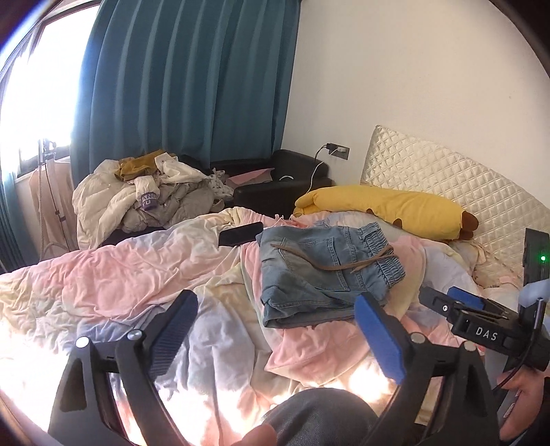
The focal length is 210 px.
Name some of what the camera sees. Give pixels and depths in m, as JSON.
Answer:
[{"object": "black phone", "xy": [241, 233], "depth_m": 0.663}, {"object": "quilted headboard", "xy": [447, 178], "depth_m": 0.688}, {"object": "teal curtain", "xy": [186, 86], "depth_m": 1.105}, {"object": "yellow banana pillow", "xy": [382, 209], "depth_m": 0.794}]

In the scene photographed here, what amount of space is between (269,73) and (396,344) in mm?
1901

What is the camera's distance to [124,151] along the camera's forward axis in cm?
109.4

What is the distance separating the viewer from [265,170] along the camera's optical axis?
5.297 ft

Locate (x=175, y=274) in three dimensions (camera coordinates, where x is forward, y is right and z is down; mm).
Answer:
(492, -255, 107)

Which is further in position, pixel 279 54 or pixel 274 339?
pixel 279 54

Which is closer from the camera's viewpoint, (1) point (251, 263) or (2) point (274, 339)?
(2) point (274, 339)

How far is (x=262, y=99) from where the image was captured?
150.3cm

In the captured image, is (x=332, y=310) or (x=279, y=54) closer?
(x=332, y=310)

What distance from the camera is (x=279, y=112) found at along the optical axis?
5.381ft

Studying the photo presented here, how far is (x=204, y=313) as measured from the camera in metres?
0.417

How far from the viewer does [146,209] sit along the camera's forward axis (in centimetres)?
90.2

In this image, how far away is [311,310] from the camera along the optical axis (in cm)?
40.2

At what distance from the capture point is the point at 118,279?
0.440 m

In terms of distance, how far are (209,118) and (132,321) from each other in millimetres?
1425

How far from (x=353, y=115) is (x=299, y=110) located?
1.836 feet

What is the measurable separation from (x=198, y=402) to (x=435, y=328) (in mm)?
575

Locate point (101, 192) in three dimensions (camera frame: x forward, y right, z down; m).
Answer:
(0.830, -0.930, -0.215)
